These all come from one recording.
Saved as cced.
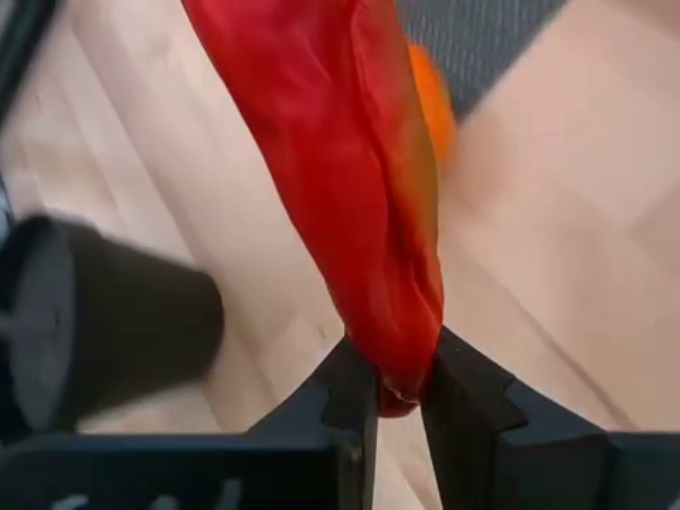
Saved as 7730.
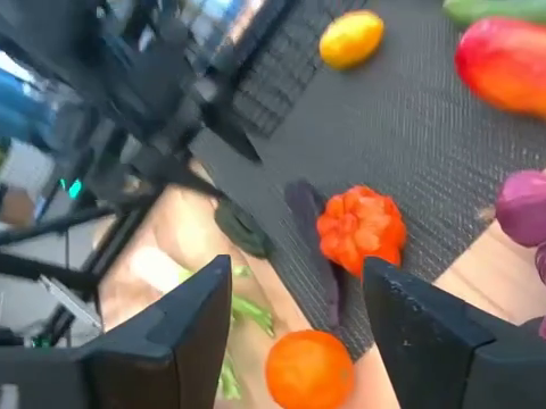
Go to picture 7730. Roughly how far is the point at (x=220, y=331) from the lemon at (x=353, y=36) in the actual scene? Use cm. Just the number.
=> 42
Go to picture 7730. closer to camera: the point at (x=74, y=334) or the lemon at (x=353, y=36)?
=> lemon at (x=353, y=36)
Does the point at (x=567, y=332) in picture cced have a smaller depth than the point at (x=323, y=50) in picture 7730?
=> Yes.
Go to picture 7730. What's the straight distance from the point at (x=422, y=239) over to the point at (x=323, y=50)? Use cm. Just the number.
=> 26
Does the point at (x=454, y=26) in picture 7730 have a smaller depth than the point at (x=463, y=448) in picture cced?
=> No.
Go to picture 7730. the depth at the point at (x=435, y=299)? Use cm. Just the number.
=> 8
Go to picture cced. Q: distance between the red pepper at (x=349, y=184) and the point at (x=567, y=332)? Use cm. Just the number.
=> 14
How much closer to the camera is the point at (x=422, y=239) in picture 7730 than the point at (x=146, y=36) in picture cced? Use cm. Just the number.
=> 7
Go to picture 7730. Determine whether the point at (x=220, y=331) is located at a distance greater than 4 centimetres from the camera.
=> Yes.
